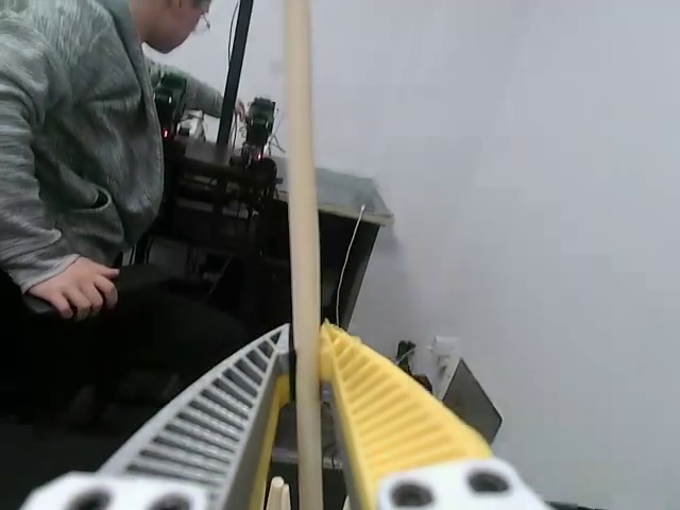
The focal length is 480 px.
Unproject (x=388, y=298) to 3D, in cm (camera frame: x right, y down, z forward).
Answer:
(20.8, 16.9, 165.3)

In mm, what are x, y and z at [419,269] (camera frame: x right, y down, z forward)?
(304, 68, 1602)

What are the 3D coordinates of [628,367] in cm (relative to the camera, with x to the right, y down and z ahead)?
(50.6, 19.9, 81.5)

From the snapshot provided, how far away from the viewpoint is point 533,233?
112.0cm

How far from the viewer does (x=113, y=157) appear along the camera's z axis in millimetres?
893

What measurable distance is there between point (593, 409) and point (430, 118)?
0.971m

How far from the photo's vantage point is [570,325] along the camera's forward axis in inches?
37.65

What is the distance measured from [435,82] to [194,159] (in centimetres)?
81.5

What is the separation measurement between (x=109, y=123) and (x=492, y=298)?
95.1 centimetres

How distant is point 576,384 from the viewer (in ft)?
2.997

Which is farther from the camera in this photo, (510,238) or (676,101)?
(510,238)

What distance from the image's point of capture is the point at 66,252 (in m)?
0.738

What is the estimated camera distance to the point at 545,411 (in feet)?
3.215

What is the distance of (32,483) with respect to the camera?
366mm

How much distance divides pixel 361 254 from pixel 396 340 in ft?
1.384

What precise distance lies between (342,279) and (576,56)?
82.3 centimetres

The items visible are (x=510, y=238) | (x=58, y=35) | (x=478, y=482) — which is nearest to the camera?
(x=478, y=482)

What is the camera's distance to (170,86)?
1.062 m

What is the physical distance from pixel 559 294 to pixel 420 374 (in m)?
0.639

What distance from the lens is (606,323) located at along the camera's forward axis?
0.877 meters

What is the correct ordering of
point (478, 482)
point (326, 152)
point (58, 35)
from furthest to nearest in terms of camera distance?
point (326, 152), point (58, 35), point (478, 482)

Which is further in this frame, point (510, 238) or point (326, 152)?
point (326, 152)
